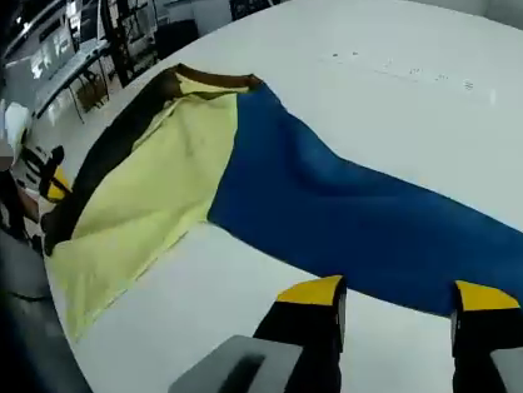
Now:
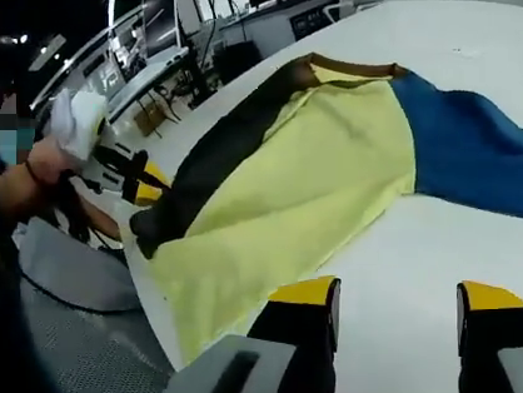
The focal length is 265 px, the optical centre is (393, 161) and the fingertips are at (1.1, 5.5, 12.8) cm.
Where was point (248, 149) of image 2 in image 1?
[117, 160]
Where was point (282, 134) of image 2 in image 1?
[144, 146]
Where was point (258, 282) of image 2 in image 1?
[105, 283]
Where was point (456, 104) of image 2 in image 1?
[280, 125]
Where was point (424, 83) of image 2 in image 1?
[272, 96]
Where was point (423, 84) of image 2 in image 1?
[270, 98]
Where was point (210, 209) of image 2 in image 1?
[85, 216]
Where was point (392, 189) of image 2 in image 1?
[189, 216]
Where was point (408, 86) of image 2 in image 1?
[255, 100]
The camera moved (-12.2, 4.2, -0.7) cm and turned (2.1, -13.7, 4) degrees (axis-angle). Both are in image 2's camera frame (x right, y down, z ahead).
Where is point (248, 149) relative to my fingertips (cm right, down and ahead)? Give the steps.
Same point in image 1: (117, 160)
Lens distortion: too large to triangulate
Depth by eye: about 28.8 cm
Right of the camera: about -17.7 cm
Down from the camera: about -1.5 cm
From the fingertips = (right, down, depth) - fingertips = (-17.7, -1.5, 28.8) - (1.1, 5.5, 12.8) = (-18.8, -7.0, 16.0) cm
Between the fingers? no
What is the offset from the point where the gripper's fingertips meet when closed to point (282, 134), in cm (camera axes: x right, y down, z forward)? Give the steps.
Same point in image 1: (144, 146)
Lens distortion: too large to triangulate
Depth by eye: about 30.4 cm
Right of the camera: about -13.6 cm
Down from the camera: about -3.4 cm
From the fingertips = (right, down, depth) - fingertips = (-13.6, -3.4, 30.4) - (1.1, 5.5, 12.8) = (-14.7, -8.9, 17.6) cm
Between the fingers? no
